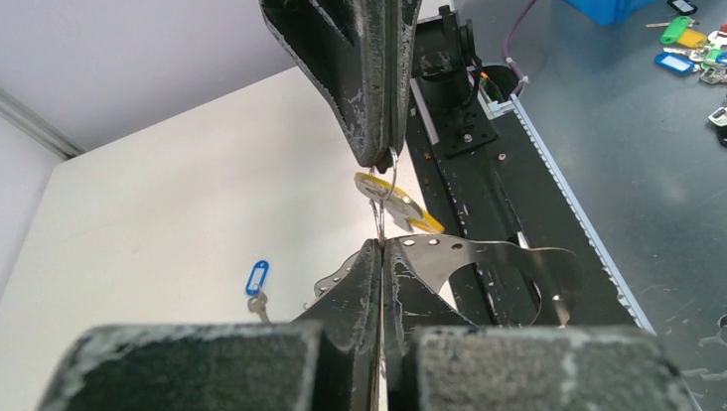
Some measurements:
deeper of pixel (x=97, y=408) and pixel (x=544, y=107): Pixel (x=544, y=107).
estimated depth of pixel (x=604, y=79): 535 millimeters.
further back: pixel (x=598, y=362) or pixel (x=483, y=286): Pixel (x=483, y=286).
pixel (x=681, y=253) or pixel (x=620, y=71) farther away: Pixel (x=620, y=71).
